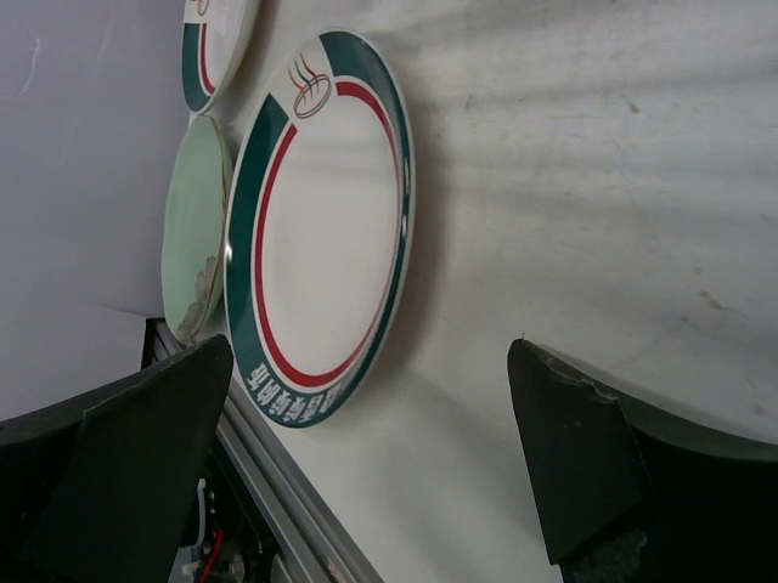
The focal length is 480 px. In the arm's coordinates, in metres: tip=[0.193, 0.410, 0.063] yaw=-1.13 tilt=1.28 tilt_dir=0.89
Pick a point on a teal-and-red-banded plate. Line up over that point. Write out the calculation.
Teal-and-red-banded plate: pixel (322, 197)
Spot straight below the gripper: (470, 355)
Gap right in the image ≈ -0.098 m
Gap up in the image ≈ 0.088 m
Image right, in the arm's axes = (cos(yaw), sin(yaw)) = (cos(-1.13), sin(-1.13)) = (0.427, -0.904)
Image up, in the arm's axes = (-sin(yaw), cos(yaw)) = (0.904, 0.427)
Move = gap right * image right + gap up * image up = -0.098 * (0.427, -0.904) + 0.088 * (0.904, 0.427) = (0.038, 0.126) m
Goal = tip + move = (0.193, 0.410) + (0.038, 0.126) = (0.231, 0.536) m
Distance to move = sqrt(0.038^2 + 0.126^2) = 0.132 m
Lined up before the move (within 0.02 m)? 0.132 >= 0.02, so no
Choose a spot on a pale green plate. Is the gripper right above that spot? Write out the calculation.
Pale green plate: pixel (201, 179)
Spot straight below the gripper: (470, 355)
Gap right in the image ≈ -0.307 m
Gap up in the image ≈ 0.166 m
Image right, in the arm's axes = (cos(yaw), sin(yaw)) = (cos(-1.13), sin(-1.13)) = (0.427, -0.904)
Image up, in the arm's axes = (-sin(yaw), cos(yaw)) = (0.904, 0.427)
Move = gap right * image right + gap up * image up = -0.307 * (0.427, -0.904) + 0.166 * (0.904, 0.427) = (0.019, 0.348) m
Goal = tip + move = (0.193, 0.410) + (0.019, 0.348) = (0.212, 0.758) m
Distance to move = sqrt(0.019^2 + 0.348^2) = 0.349 m
Lined up (within 0.02 m)? 0.349 >= 0.02, so no
